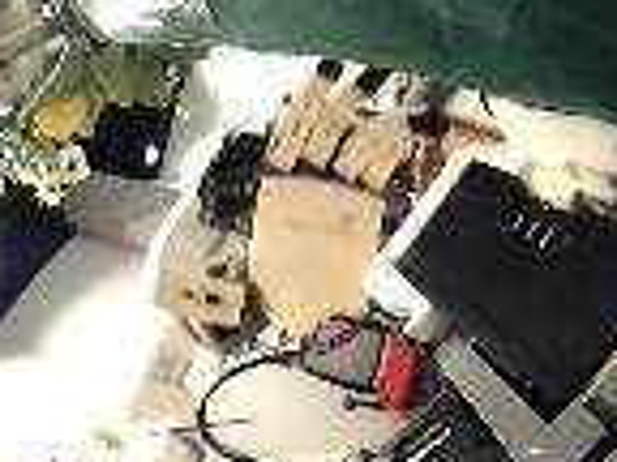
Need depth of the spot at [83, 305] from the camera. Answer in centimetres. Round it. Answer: 230 centimetres
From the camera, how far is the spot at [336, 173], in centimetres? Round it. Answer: 23 centimetres
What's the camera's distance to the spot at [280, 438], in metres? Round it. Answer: 1.78 metres
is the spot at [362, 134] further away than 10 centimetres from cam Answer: Yes
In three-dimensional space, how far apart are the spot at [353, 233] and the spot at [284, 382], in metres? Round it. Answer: 2.14 metres
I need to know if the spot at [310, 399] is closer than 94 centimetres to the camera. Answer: No
